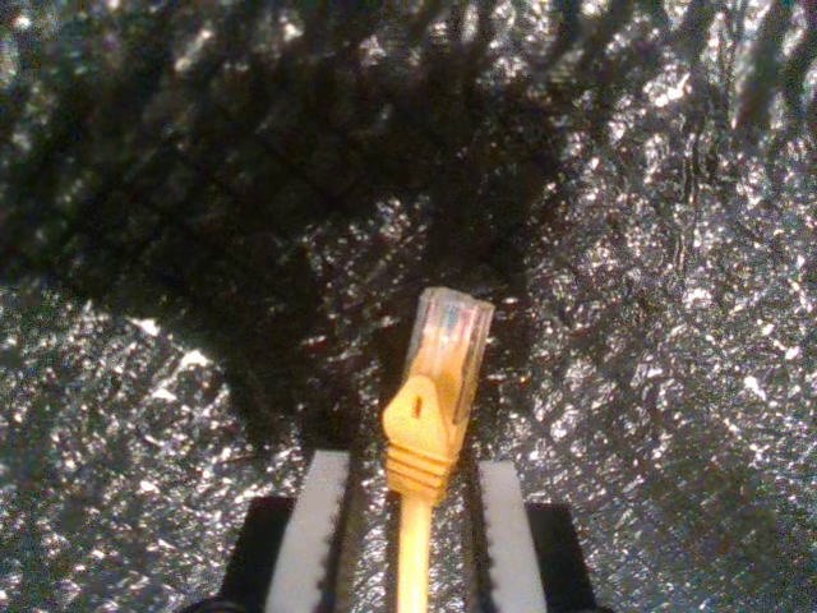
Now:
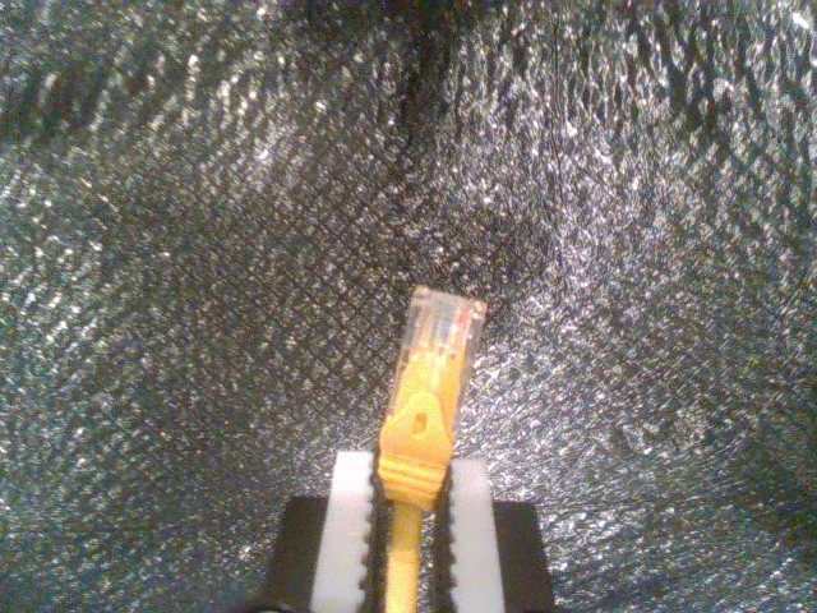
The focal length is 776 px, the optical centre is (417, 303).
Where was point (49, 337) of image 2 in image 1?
out of view
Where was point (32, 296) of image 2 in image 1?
out of view
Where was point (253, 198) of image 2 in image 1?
out of view
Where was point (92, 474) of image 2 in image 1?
out of view
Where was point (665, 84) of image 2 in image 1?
out of view
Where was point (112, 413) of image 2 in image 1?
out of view
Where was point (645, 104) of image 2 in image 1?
out of view
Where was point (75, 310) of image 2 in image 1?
out of view
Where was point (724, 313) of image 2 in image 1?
out of view
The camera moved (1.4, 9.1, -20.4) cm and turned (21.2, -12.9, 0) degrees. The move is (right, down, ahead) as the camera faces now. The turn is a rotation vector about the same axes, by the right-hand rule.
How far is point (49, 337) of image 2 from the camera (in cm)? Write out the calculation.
Same point in image 1: out of view, so can't triangulate
Estimated depth ≈ 34.3 cm
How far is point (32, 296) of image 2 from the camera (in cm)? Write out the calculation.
Same point in image 1: out of view, so can't triangulate
Estimated depth ≈ 34.0 cm
